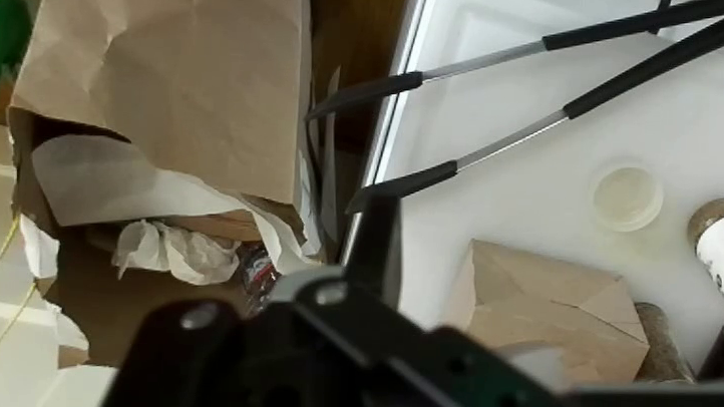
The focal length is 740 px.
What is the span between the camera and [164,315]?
0.373 ft

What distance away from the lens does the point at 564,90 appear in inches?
16.82

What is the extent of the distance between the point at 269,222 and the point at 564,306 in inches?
10.99

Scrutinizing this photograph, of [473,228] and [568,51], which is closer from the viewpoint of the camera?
[568,51]

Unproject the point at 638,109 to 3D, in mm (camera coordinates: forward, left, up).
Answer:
(429, -168, 57)

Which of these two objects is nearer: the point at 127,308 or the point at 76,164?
the point at 76,164

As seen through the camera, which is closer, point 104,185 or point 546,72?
point 546,72

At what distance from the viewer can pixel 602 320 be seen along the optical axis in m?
0.439

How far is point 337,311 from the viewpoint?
113mm

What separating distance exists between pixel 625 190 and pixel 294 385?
37.2cm

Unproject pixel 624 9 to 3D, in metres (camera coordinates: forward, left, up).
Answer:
(0.426, -0.160, 0.118)

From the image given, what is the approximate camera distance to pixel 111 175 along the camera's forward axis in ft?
2.317

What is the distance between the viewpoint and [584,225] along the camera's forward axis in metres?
0.468

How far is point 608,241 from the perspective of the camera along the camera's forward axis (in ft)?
1.547

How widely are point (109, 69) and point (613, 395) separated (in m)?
0.548

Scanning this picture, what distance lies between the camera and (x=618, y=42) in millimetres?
412

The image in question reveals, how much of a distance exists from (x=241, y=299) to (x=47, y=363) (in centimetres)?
35.5

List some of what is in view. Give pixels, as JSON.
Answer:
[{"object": "clear disc", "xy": [628, 197]}]
